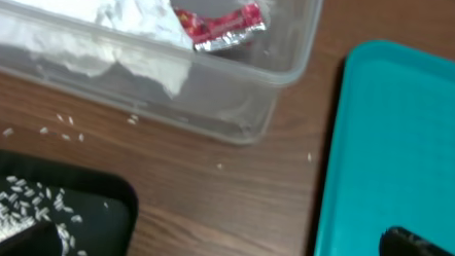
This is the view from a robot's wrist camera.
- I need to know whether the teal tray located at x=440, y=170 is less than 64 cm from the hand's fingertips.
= Yep
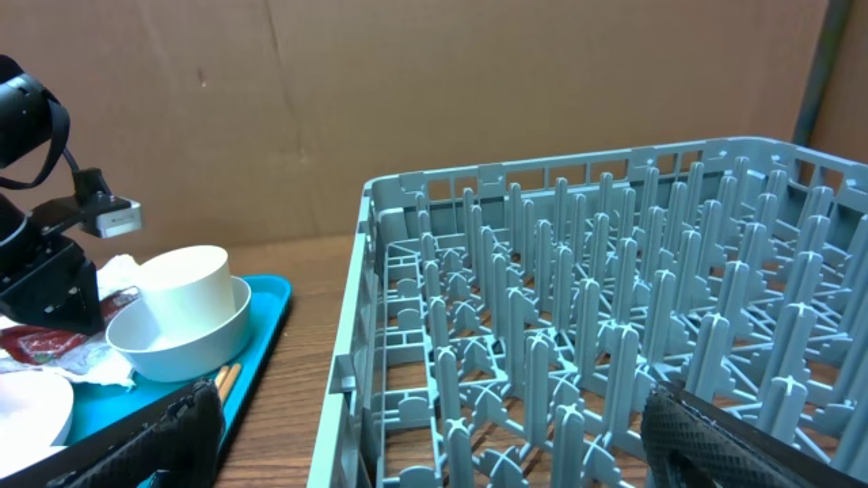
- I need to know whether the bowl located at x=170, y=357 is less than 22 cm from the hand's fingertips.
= Nope
